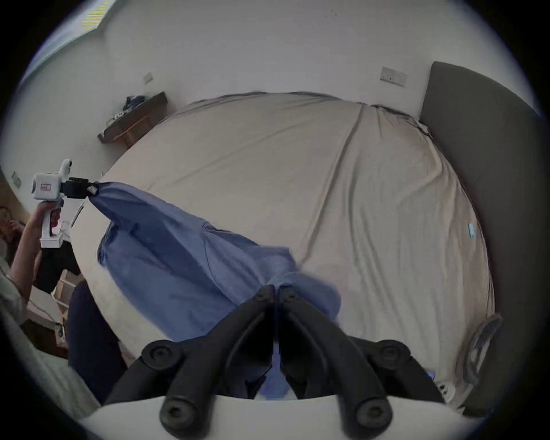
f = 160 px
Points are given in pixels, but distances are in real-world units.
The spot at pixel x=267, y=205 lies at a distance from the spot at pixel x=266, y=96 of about 0.987 metres.
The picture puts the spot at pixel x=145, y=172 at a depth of 0.536 metres.
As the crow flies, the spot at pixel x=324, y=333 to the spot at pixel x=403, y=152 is 0.691 metres.
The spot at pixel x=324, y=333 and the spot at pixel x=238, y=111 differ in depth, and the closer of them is the spot at pixel x=324, y=333.
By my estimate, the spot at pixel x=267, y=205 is 0.367 metres from the camera.
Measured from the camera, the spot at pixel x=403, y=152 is 0.460 metres away.
